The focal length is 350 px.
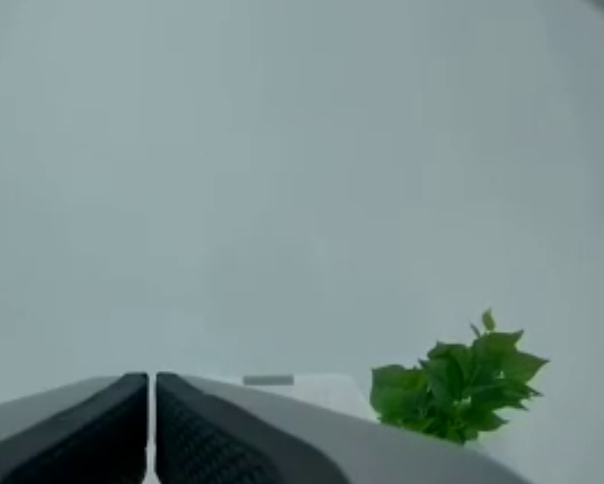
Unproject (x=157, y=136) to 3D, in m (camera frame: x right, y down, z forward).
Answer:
(-0.349, -0.268, 0.792)

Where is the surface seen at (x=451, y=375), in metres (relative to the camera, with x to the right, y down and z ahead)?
(0.223, 0.189, 0.522)

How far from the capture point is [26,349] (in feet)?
2.691

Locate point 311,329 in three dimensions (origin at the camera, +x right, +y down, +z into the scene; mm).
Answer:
(25, 193, 803)

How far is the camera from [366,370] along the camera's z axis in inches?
31.75

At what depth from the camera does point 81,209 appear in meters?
0.804

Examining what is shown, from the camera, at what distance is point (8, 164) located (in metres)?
0.805

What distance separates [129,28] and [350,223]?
79.1 cm

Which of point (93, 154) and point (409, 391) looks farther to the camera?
point (93, 154)

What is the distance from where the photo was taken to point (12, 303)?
0.818 meters

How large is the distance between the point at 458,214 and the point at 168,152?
67.7cm

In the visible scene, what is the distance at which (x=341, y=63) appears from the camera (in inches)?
30.66

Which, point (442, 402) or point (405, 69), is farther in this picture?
point (405, 69)

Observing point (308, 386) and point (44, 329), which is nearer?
point (308, 386)

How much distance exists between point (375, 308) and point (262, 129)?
46.8cm

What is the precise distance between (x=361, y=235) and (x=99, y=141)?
0.708 metres

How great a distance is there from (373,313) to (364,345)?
0.073 metres

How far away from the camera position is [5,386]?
2.705 ft

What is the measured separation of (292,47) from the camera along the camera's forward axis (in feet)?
2.552

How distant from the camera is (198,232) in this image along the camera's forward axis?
2.625 ft

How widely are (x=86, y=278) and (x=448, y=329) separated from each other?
89.4 cm
